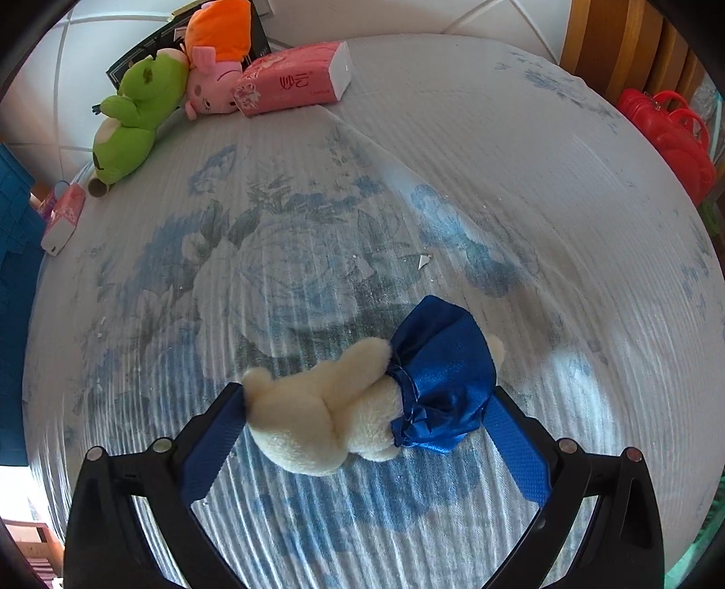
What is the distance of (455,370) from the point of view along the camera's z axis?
94mm

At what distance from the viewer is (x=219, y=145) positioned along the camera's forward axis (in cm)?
24.2

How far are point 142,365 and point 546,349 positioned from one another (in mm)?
274

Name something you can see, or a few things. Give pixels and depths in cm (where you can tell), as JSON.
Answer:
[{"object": "shiny blue dress", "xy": [447, 370], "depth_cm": 9.4}, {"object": "pink tissue pack", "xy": [295, 82], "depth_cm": 20.4}, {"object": "orange hood", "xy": [222, 55]}, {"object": "green plush frog", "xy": [136, 109]}]

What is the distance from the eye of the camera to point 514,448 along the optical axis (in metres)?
0.077

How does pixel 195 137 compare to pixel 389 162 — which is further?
pixel 195 137

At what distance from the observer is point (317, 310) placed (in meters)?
0.158

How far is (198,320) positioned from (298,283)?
77 millimetres

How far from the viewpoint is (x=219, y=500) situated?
12.3 cm

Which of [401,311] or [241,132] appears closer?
[401,311]

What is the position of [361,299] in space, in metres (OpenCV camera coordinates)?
(-0.001, -0.004, 0.157)

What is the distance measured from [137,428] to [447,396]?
216mm

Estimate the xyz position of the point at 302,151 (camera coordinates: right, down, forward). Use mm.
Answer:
(-52, -135, 211)

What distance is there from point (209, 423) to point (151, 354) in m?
0.136

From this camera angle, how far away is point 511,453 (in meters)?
0.079

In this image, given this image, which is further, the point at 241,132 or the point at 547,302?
the point at 241,132

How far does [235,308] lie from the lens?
166mm

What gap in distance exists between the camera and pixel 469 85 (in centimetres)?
23.4
